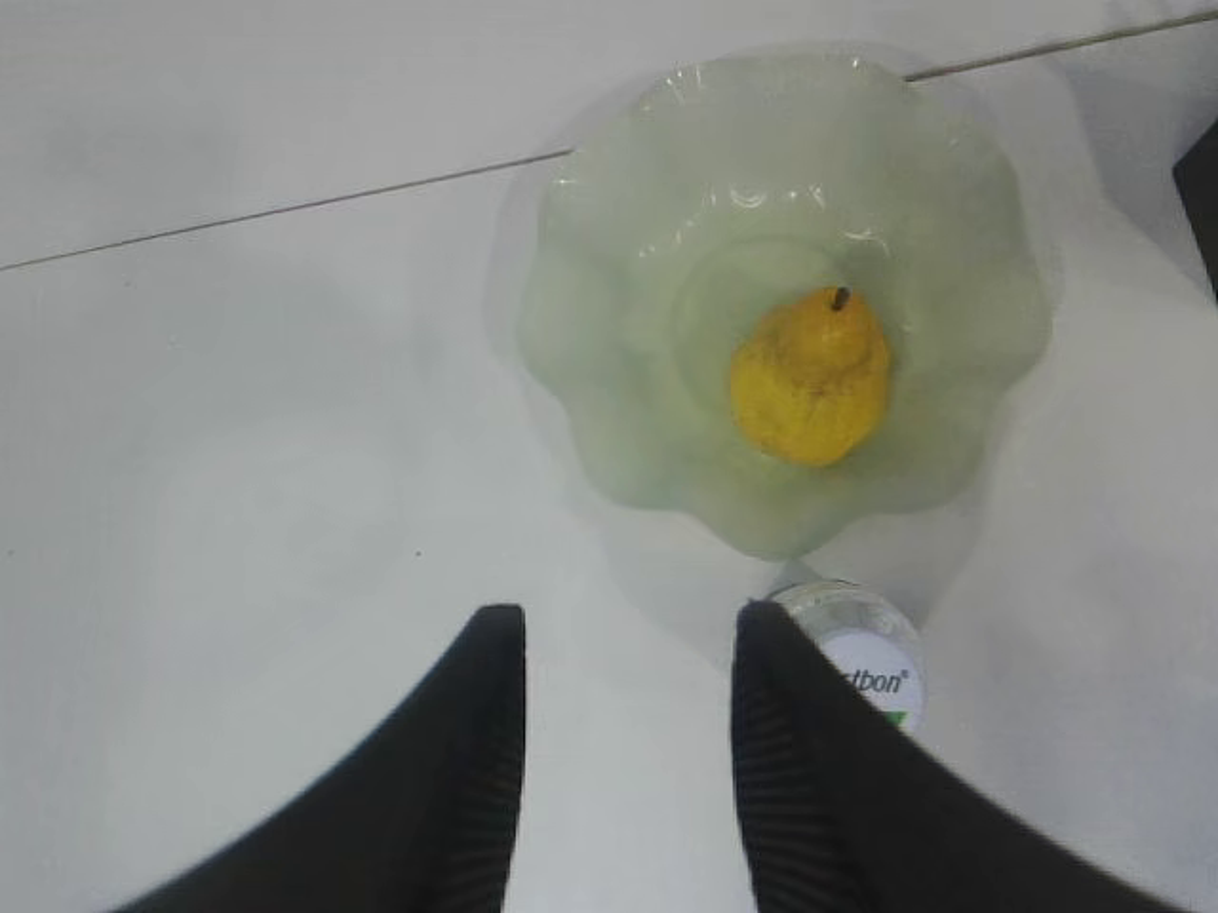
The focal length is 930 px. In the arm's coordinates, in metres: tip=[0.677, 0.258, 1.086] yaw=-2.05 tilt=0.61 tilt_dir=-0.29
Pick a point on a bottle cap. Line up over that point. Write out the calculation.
Bottle cap: at (864, 657)
Spot straight below the gripper: (707, 650)
Error right in the picture ≈ 0.046 m
Error up in the picture ≈ 0.000 m
Picture right, in the arm's axes = (cos(yaw), sin(yaw)) = (cos(-2.05), sin(-2.05)) = (-0.461, -0.887)
Picture up, in the arm's axes = (-sin(yaw), cos(yaw)) = (0.887, -0.461)
Move = error right · picture right + error up · picture up = 0.046 · (-0.461, -0.887) + 0.000 · (0.887, -0.461) = (-0.021, -0.041) m
Target = tip + move = (0.677, 0.258) + (-0.021, -0.041) = (0.656, 0.217) m
Length of the move = √((-0.021)² + (-0.041)²) = 0.046 m
Lined up already (within 0.02 m)? 0.046 ≥ 0.02, so no
